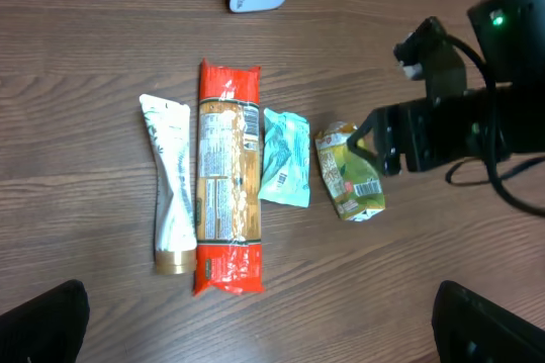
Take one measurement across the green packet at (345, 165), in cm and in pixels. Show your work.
Real span ≈ 14.1 cm
Edge pixels: (329, 126), (368, 218)
Apparent span = √((368 − 329)² + (218 − 126)²) = 100 px
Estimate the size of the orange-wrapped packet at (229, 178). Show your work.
Real span ≈ 28.7 cm
Edge pixels: (229, 69), (229, 291)
Apparent span = 291 − 69 = 222 px
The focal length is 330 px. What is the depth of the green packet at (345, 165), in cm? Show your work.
Depth = focal length × real span / apparent span = 330 × 14.1 / 100 = 46.5 cm
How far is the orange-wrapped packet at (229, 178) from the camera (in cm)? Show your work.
Depth = focal length × real span / apparent span = 330 × 28.7 / 222 = 42.7 cm
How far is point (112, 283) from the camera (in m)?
0.390
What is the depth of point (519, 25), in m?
0.212
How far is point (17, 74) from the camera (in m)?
0.388
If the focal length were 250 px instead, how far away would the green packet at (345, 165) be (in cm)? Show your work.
Depth = focal length × real span / apparent span = 250 × 14.1 / 100 = 35.2 cm
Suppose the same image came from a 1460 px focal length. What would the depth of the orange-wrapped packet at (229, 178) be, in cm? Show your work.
Depth = focal length × real span / apparent span = 1460 × 28.7 / 222 = 188.7 cm
